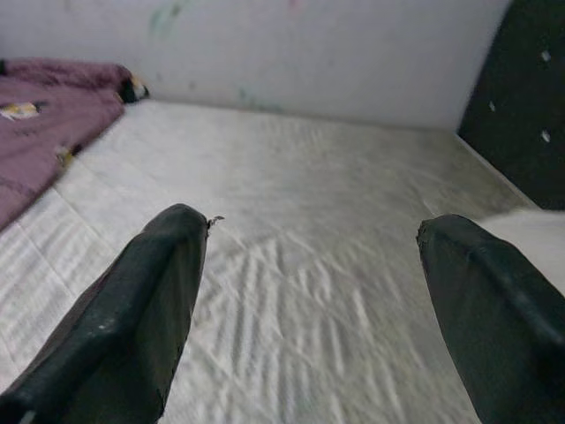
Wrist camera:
Out of the surface at (x=304, y=400) and the surface at (x=333, y=177), the one further from the camera is the surface at (x=333, y=177).
The vector from the surface at (x=304, y=400) to the surface at (x=333, y=177) has a length of 63.4 cm.
A straight line from the surface at (x=312, y=375) to the surface at (x=212, y=171) would be 59.2 cm long.
Depth-wise, of the surface at (x=312, y=375) and the surface at (x=212, y=171), the nearer is the surface at (x=312, y=375).
The camera's distance to the surface at (x=498, y=340) comes out to 6.7 cm.
In camera coordinates, the surface at (x=313, y=273) has a depth of 66.4 cm.
The camera's distance to the surface at (x=142, y=239) comes out to 7.4 cm.
